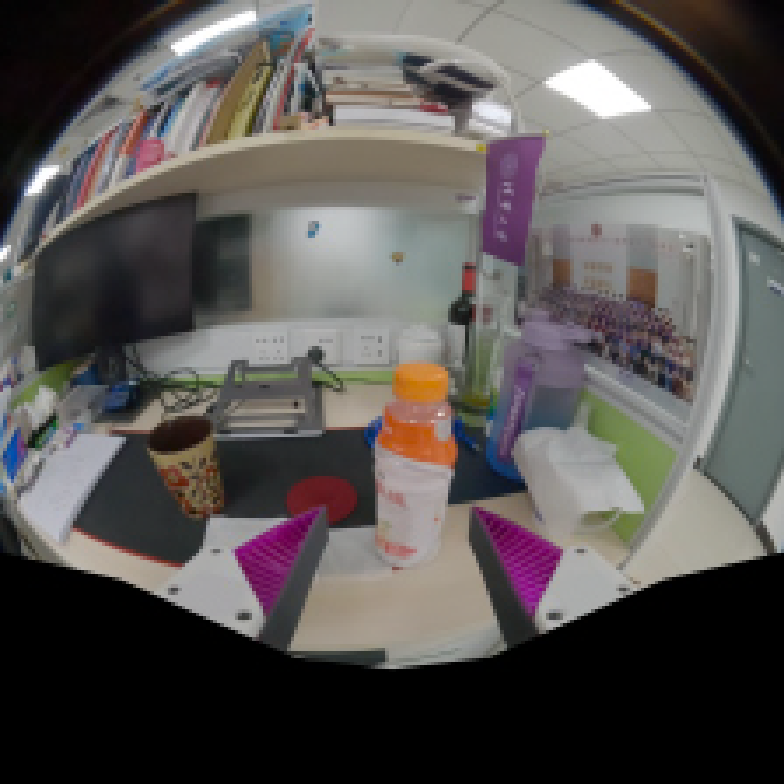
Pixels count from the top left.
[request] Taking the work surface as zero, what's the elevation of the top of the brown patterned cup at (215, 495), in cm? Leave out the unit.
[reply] 10.6
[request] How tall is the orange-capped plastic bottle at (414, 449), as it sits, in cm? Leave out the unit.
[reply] 19.4
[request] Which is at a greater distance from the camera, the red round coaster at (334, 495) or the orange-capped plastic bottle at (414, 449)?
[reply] red round coaster
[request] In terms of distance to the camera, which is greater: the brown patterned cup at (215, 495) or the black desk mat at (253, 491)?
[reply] black desk mat
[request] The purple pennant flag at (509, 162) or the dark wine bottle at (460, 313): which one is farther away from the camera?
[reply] dark wine bottle
